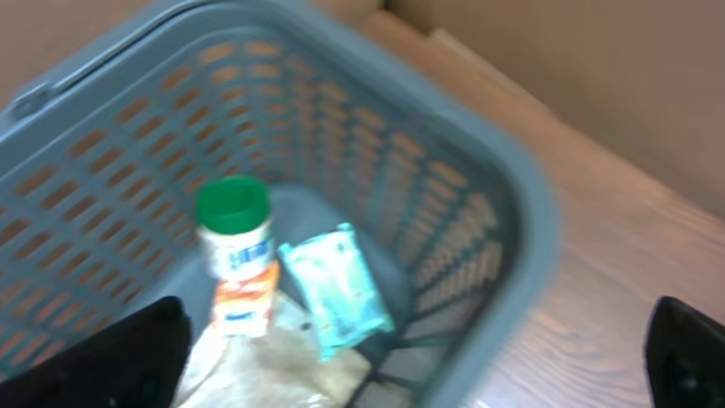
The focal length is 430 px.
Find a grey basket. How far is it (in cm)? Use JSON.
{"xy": [230, 85], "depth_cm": 35.9}
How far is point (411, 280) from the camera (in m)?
0.46
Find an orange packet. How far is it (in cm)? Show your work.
Position in the image: (244, 297)
Edges: (215, 292), (272, 302)
Size in the image = √((272 − 215)² + (302 − 292)²) = 58 px
Physical size ≈ 5.8 cm
Distance from the camera = focal length × physical size / size in the image = 430 × 5.8 / 58 = 43.0 cm
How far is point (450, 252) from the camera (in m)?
0.35
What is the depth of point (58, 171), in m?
0.28
